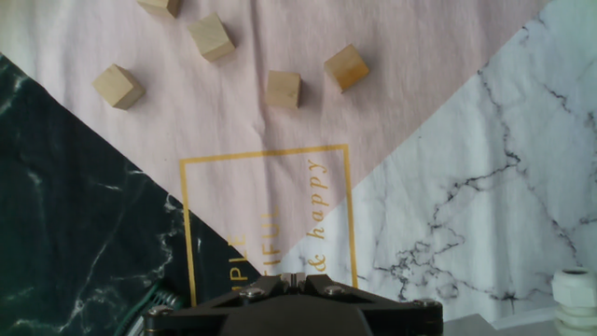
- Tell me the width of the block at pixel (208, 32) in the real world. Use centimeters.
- About 3.0 centimetres
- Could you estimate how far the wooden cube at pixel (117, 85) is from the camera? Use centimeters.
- About 39.8 centimetres
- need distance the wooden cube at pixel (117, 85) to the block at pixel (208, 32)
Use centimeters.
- About 10.0 centimetres
